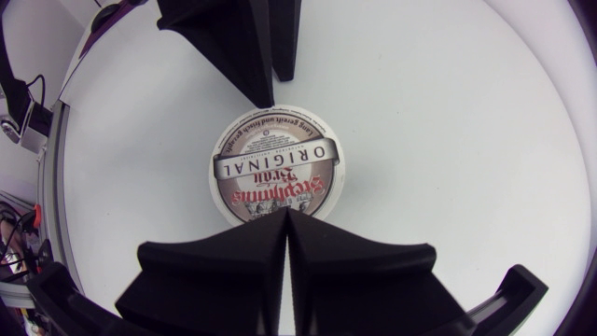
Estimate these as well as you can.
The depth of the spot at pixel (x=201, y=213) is 14.7 cm.
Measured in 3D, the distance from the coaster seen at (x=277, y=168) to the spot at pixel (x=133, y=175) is 14.4 cm.
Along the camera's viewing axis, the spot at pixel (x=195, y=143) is 16.5 cm out.
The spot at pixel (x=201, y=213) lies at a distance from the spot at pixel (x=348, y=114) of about 13.4 cm.
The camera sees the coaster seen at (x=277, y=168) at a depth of 14.7 cm.
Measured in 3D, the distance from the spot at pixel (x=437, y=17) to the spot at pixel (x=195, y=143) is 32.7 cm.
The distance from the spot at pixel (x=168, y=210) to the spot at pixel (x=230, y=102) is 10.5 cm.
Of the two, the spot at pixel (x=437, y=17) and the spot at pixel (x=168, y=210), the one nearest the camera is the spot at pixel (x=168, y=210).
